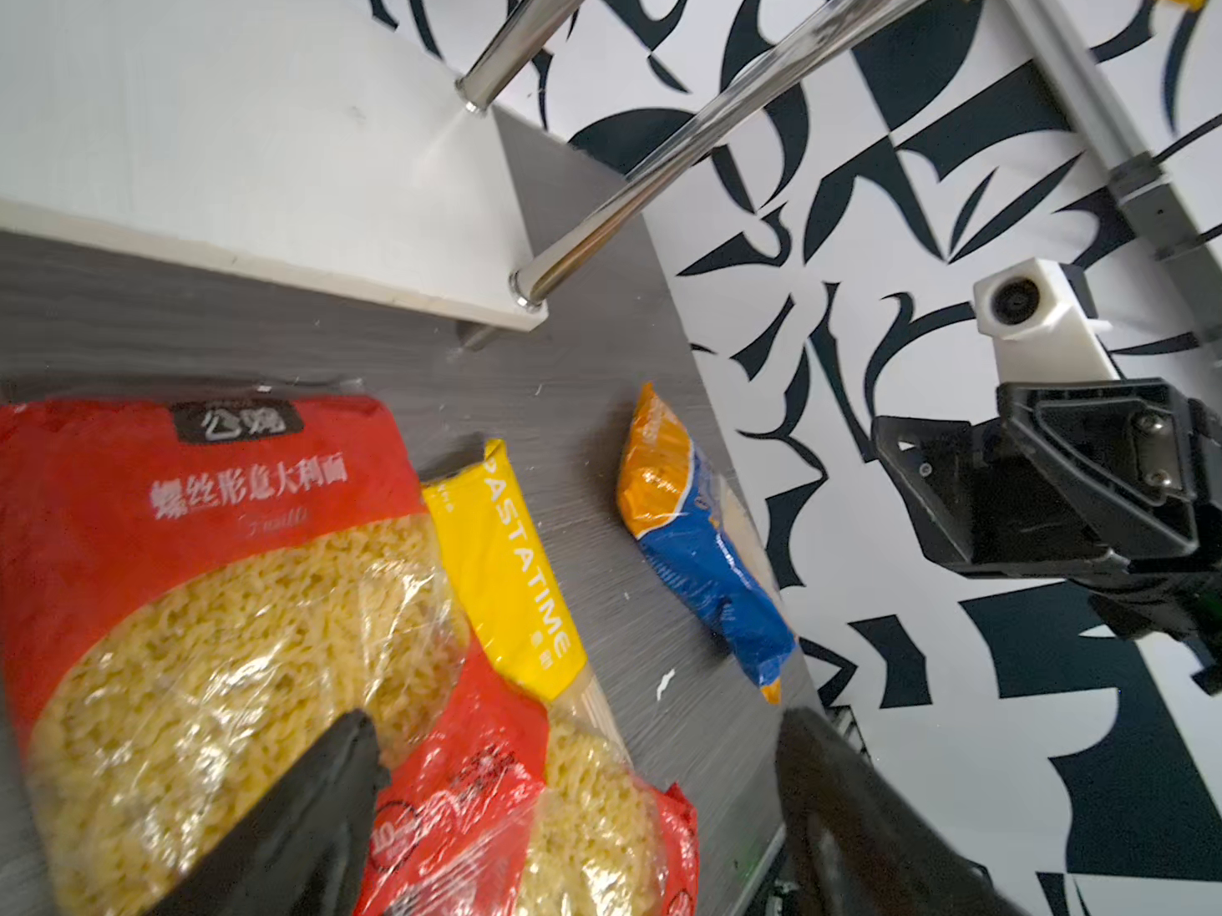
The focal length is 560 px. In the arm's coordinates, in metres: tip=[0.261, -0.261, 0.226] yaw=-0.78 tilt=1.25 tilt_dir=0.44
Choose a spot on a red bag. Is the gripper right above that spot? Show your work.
Red bag: at (166, 511)
Where the gripper would land: (213, 804)
Gap right in the image ≈ -0.048 m
Gap up in the image ≈ 0.084 m
Image right, in the arm's axes = (cos(yaw), sin(yaw)) = (cos(-0.78), sin(-0.78)) = (0.711, -0.703)
Image up, in the arm's axes = (-sin(yaw), cos(yaw)) = (0.703, 0.711)
Move = gap right * image right + gap up * image up = -0.048 * (0.711, -0.703) + 0.084 * (0.703, 0.711) = (0.025, 0.093) m
Goal = tip + move = (0.261, -0.261) + (0.025, 0.093) = (0.286, -0.168) m
Distance to move = sqrt(0.025^2 + 0.093^2) = 0.096 m
Lined up (within 0.02 m)? 0.096 >= 0.02, so no
